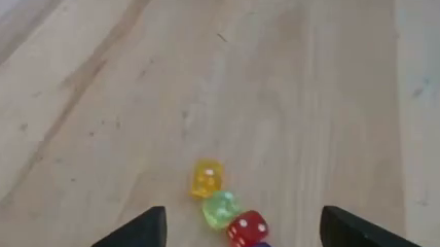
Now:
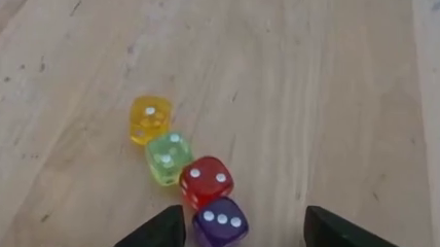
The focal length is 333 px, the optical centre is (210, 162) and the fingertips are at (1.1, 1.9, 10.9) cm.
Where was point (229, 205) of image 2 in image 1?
out of view
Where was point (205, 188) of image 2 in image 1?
[249, 235]
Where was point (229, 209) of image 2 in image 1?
out of view
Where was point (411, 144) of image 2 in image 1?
[395, 207]
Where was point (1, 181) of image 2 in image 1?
[93, 217]
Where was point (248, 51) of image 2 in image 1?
[275, 122]
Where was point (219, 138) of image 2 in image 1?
[255, 194]
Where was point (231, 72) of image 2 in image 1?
[263, 139]
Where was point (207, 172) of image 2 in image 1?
[251, 222]
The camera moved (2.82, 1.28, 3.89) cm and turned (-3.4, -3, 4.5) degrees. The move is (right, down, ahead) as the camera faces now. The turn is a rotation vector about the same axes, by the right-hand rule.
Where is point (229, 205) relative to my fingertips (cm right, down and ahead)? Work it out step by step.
In image 1: out of view, so can't triangulate
Estimated depth: about 10.4 cm
Right of the camera = (x - centre x) * depth / focal length = (229 - 210) * 10.4 / 333 = 0.6 cm
Down from the camera = (y - centre y) * depth / focal length = (205 - 162) * 10.4 / 333 = 1.3 cm
Offset = (right, down, depth) - fingertips = (0.6, 1.3, 10.4) - (1.1, 1.9, 10.9) = (-0.5, -0.6, -0.5) cm
Would the fingertips close on that exact spot? yes
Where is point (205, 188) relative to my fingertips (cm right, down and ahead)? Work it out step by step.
In image 1: (249, 235)
Lens distortion: small
Corrected for the turn = (249, 235) rotated by (3.4, 3, -4.5) degrees = (271, 211)
Parallax in x = 271 - 205 = 66 px
Pixels from centre = 271 - 210 = 61 px
Depth = (focal length * move right - pixels from centre * move ahead) / parallax = (333 * 2.82 - 61 * 3.89) / 66 = (939.06 - 237.29) / 66 = 701.77 / 66 = 10.6 cm
Right of the camera = (x - centre x) * depth / focal length = (205 - 210) * 10.6 / 333 = -0.2 cm
Down from the camera = (y - centre y) * depth / focal length = (188 - 162) * 10.6 / 333 = 0.8 cm
Offset = (right, down, depth) - fingertips = (-0.2, 0.8, 10.6) - (1.1, 1.9, 10.9) = (-1.3, -1.1, -0.3) cm
Would the fingertips close on that exact spot? maybe
